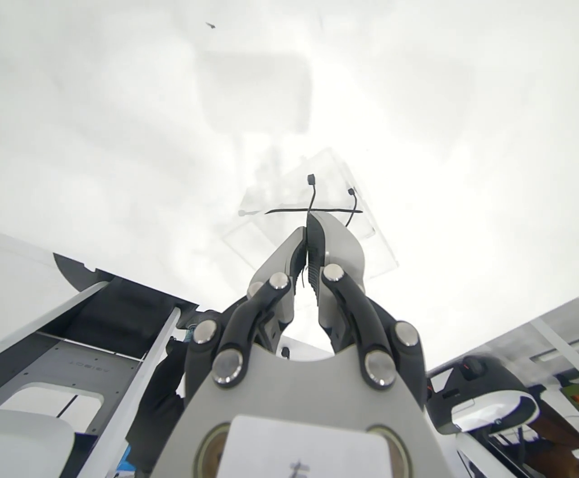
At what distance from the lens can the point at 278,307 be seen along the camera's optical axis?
0.08m

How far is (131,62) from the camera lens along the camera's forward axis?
0.387ft

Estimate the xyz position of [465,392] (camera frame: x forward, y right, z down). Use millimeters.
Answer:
(1460, 1151, 1224)

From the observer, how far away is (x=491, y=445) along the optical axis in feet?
4.96

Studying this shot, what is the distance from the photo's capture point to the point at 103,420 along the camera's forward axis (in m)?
0.39

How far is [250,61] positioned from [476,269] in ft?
0.89

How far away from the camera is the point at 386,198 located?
0.17m

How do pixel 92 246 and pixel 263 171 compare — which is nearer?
pixel 263 171

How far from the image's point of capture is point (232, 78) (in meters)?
0.12

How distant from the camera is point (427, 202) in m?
0.17

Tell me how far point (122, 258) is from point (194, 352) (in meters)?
0.19

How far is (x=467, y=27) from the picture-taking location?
113mm

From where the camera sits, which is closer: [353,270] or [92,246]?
[353,270]

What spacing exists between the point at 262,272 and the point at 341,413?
2.22 inches

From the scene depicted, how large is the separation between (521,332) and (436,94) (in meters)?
2.13

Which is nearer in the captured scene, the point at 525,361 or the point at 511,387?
the point at 511,387

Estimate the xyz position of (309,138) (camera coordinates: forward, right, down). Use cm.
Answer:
(14.2, 0.2, -6.0)

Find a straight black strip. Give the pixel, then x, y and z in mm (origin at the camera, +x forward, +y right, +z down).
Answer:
[291,210], at (171, -13, -11)
